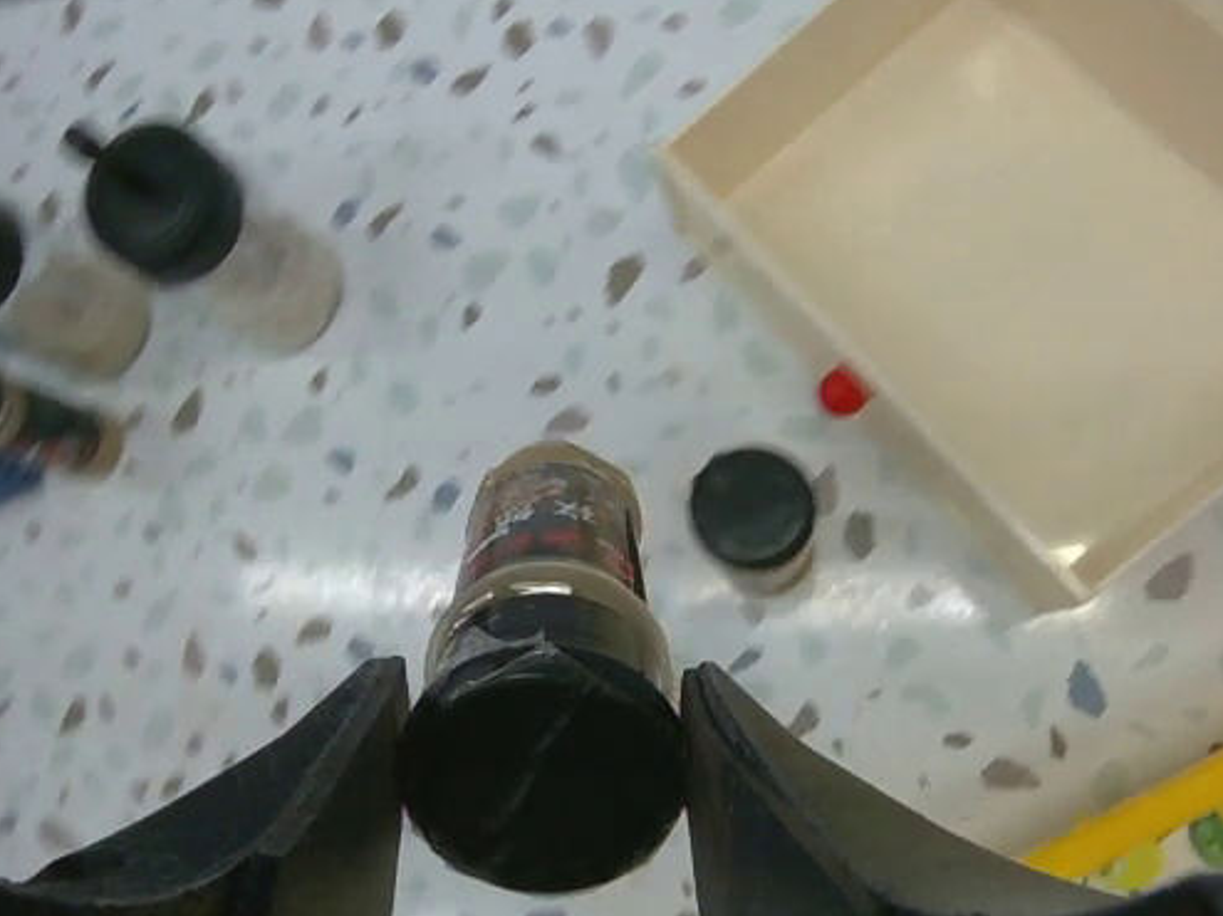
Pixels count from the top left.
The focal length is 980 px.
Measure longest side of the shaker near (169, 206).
Approx. 0.142 metres

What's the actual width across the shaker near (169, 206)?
Approx. 0.055 metres

